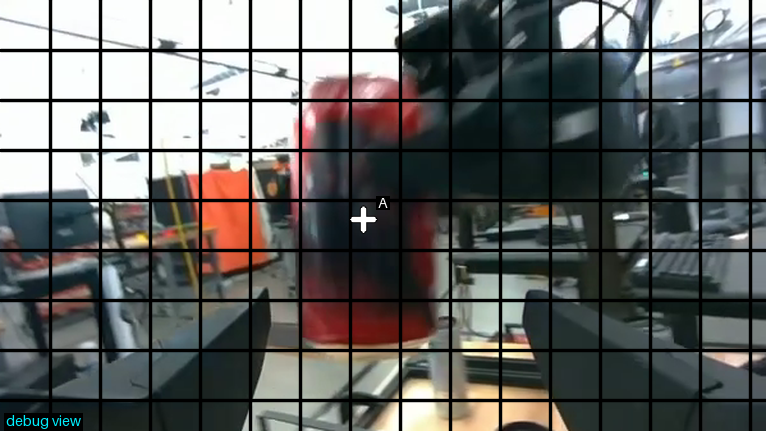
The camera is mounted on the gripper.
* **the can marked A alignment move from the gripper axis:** 0.9 cm left, 0.1 cm up
